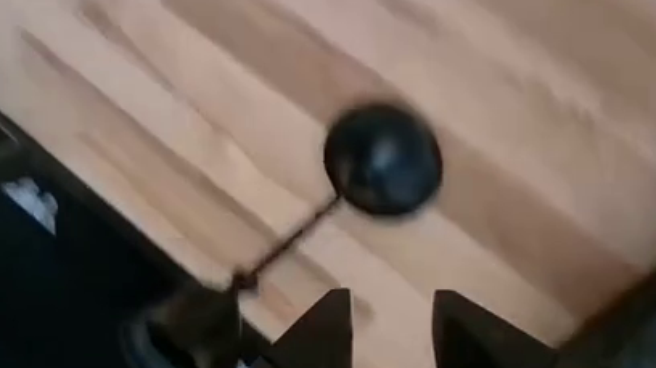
Depth reading at the point at (573, 172)? Reply in plain English. -> Roughly 25 cm.
Depth reading at the point at (79, 232)? Reply in plain English. -> About 48 cm from the camera.
Which of these two is further from the camera: the point at (306, 84), the point at (102, 275)? Reply in plain English. -> I'd go with the point at (102, 275).
Looking at this photo, would you say the point at (349, 204) is nearer to the camera than the point at (82, 36)? -> yes
